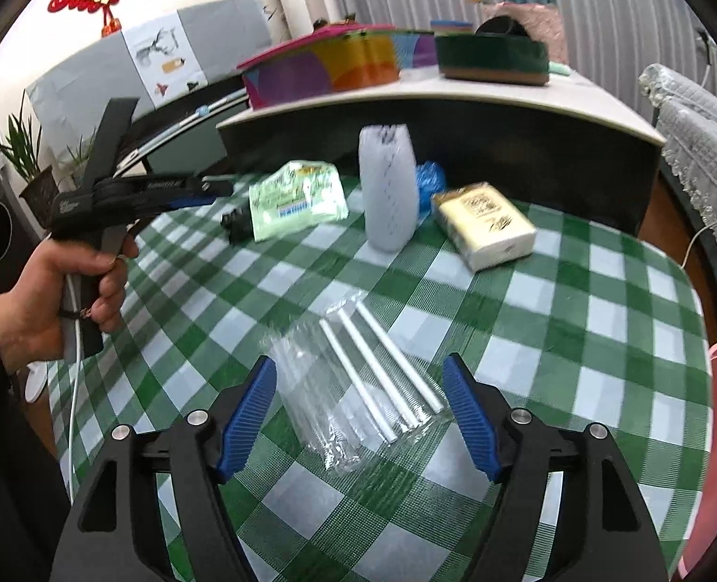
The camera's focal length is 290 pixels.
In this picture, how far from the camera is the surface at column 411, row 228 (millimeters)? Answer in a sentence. The surface at column 411, row 228 appears at a camera distance of 213 mm.
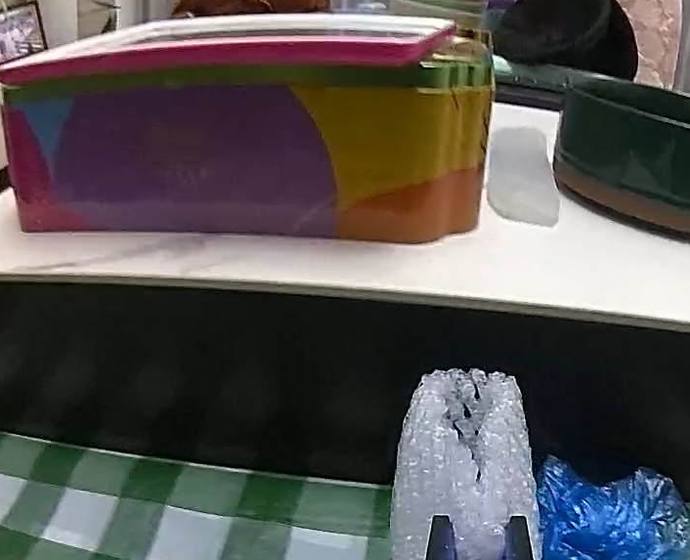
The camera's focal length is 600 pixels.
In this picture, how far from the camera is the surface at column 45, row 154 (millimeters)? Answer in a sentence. The surface at column 45, row 154 appears at a camera distance of 264 mm.
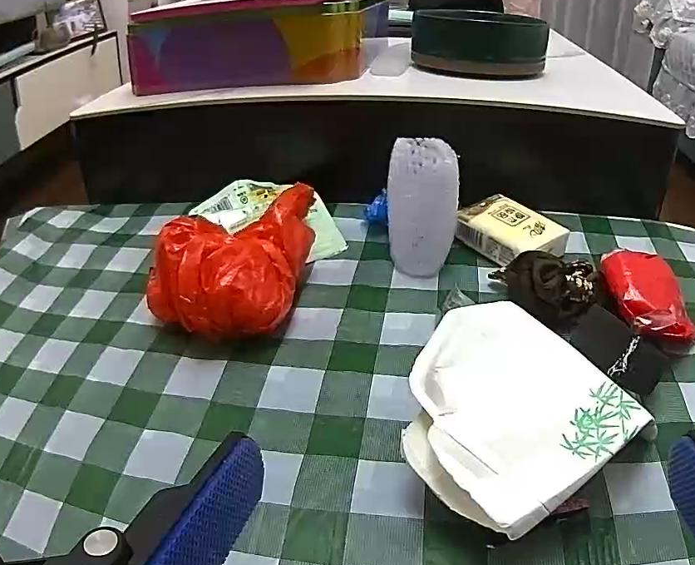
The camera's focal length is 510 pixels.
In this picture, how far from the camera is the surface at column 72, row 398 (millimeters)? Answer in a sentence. The surface at column 72, row 398 appears at a camera distance of 280 mm.
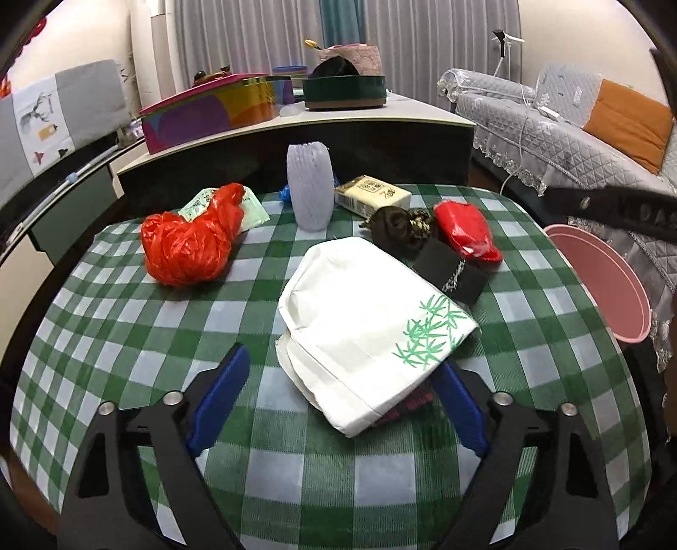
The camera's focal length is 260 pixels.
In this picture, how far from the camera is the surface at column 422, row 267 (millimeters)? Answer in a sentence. The surface at column 422, row 267 appears at a camera distance of 164 mm.
